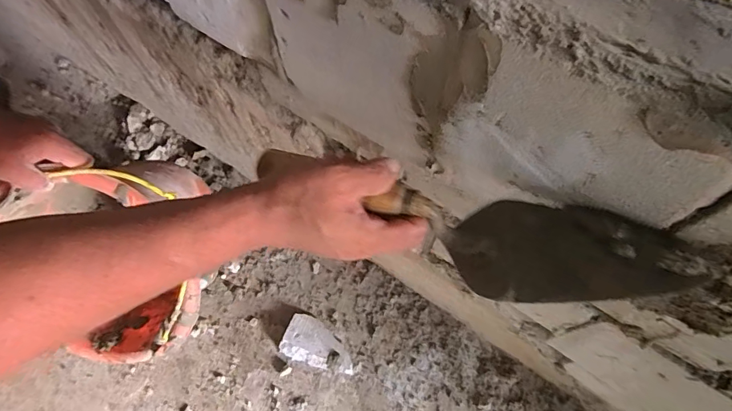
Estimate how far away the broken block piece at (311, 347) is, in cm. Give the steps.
Edge pixels: (278, 345), (353, 365)
Real size ≈ 14.8 cm
Size in the image = √((353 − 278)² + (365 − 345)²) = 78 px
Focal length ≈ 440 px
Depth = focal length × real size ÷ size in the image = 440 × 14.8 ÷ 78 = 83.5 cm
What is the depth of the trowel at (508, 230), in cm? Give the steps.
Edge pixels: (255, 171), (685, 250)
Real size ≈ 31.8 cm
Size in the image = √((685 − 255)² + (250 − 171)²) = 437 px
Depth = focal length × real size ÷ size in the image = 440 × 31.8 ÷ 437 = 32.0 cm
